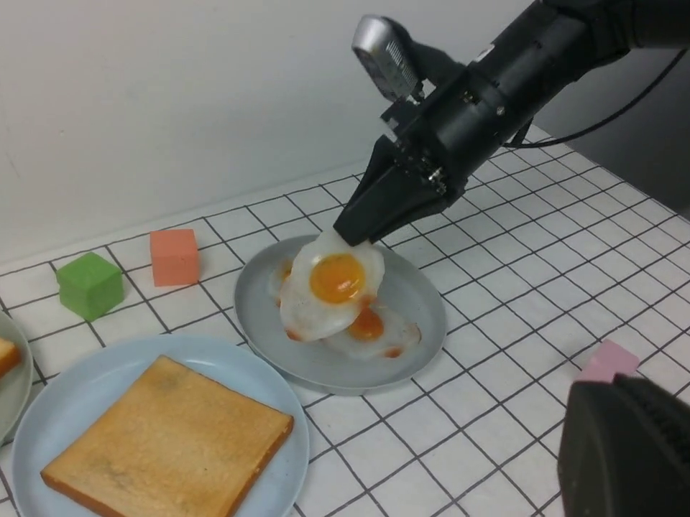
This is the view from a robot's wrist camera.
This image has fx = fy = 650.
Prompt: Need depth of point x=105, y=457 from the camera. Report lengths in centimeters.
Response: 41.8 centimeters

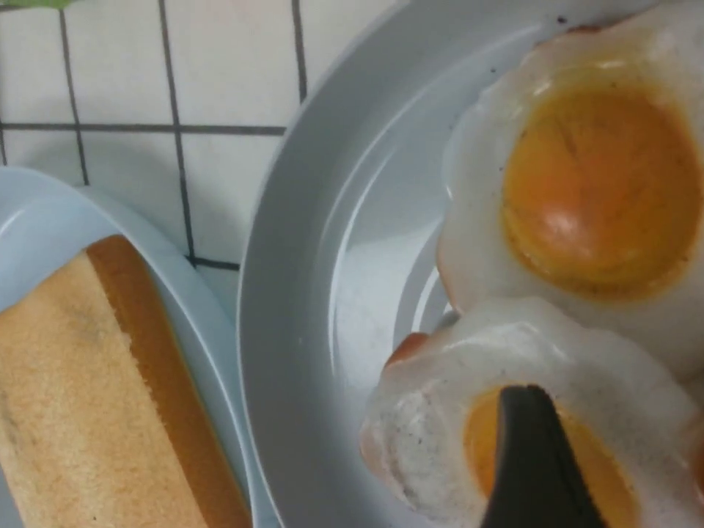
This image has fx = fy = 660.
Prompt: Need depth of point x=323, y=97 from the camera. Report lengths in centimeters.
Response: 15.2 centimeters

